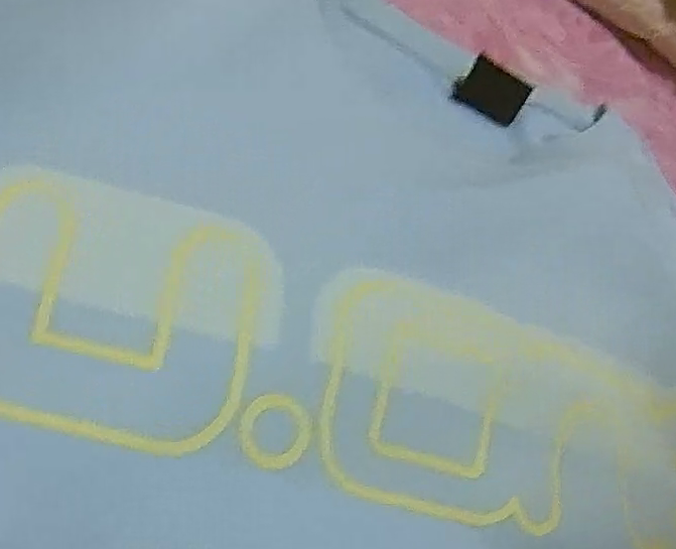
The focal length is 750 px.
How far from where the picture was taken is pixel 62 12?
26.3cm

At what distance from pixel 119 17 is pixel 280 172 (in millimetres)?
90

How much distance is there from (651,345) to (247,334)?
0.205m

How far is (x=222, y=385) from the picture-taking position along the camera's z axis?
0.756 feet

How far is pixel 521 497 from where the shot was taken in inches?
10.43

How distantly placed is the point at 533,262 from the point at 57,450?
214mm

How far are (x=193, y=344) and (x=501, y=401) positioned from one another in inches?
4.76

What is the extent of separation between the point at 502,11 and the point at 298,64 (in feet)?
0.509

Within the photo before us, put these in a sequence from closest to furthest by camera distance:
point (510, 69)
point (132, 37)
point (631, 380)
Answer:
point (132, 37) < point (631, 380) < point (510, 69)

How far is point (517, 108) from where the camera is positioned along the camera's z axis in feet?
1.140

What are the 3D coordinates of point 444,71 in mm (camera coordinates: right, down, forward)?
(52, -98, 350)

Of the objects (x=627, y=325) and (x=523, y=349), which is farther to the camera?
(x=627, y=325)

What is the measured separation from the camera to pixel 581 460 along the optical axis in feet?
0.940

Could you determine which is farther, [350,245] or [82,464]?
[350,245]

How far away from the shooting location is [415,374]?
26.7cm

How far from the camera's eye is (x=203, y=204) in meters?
0.257

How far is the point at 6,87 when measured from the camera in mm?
238

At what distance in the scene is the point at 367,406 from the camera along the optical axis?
252mm

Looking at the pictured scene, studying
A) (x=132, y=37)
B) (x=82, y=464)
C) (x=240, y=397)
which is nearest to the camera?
(x=82, y=464)

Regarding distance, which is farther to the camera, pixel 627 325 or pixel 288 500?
pixel 627 325

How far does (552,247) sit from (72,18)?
0.224m

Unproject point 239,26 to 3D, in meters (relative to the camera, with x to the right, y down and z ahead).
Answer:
(-0.038, -0.105, 0.302)

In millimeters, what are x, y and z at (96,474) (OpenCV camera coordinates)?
(-68, 56, 199)
